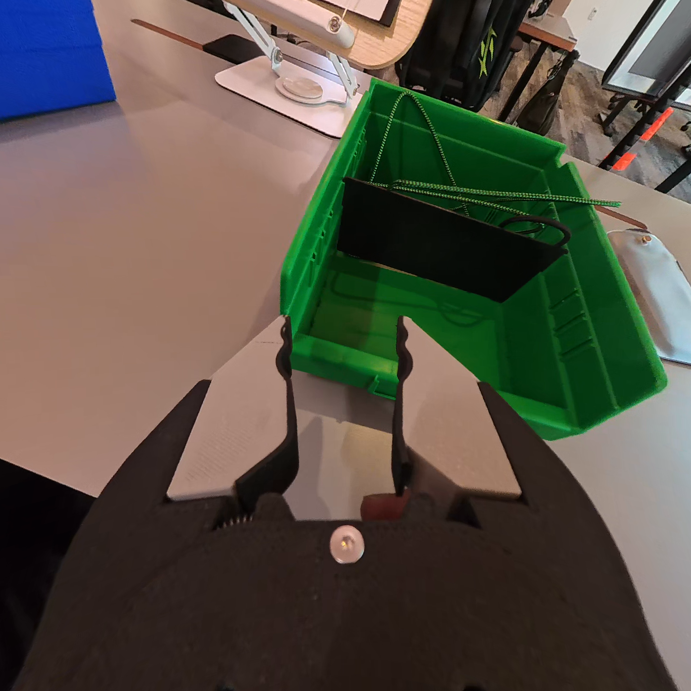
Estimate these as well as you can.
Of the point at x=504, y=380 and the point at x=55, y=323, the one with the larger depth is the point at x=504, y=380.
The camera depth at the point at x=275, y=438 is 7.3 cm.
Between the point at x=405, y=275 and the point at x=170, y=7, the one closer to the camera is the point at x=405, y=275.
The distance from the camera to the point at x=42, y=11 is 25.9 cm.
Measured from the camera, the point at x=260, y=72 is 46.7 cm away.
A straight line from the point at x=55, y=323 to the point at x=170, y=7 would be 69.8 cm long.
